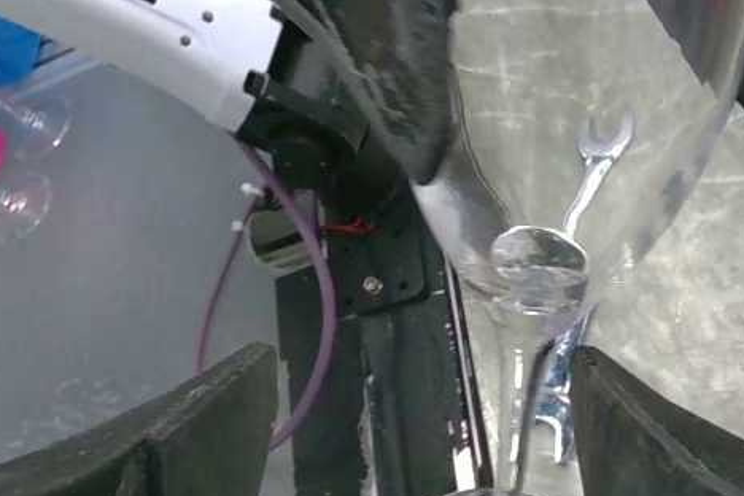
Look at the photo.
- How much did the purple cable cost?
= Can't tell from the photo.
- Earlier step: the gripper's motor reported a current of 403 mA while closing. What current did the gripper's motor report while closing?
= It reported 403 mA.
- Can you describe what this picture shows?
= A close-up view past dark gripper fingers shows a clear stemmed glass in front of a metal wrench on a marbled grey surface, with a white and black robot arm and a purple cable to the left.
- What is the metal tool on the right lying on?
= A pale, marbled grey surface.
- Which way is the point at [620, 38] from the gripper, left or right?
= right
